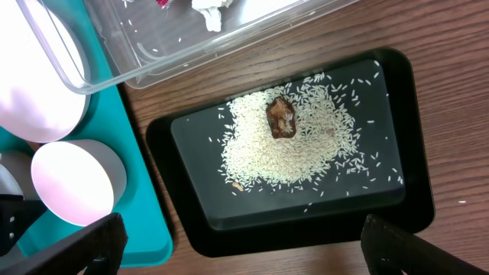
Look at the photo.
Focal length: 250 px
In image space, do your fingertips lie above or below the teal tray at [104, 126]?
below
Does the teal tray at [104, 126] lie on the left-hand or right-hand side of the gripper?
left
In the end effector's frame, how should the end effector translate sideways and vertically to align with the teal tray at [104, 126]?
left: 18.9 centimeters, down: 5.5 centimeters
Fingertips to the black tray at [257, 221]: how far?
~24.6 centimeters
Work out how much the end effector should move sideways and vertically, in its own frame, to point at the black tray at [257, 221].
right: 1.8 centimeters, down: 16.7 centimeters
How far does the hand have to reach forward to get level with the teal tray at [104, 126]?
~23.6 centimeters
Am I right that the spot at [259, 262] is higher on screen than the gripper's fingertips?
no
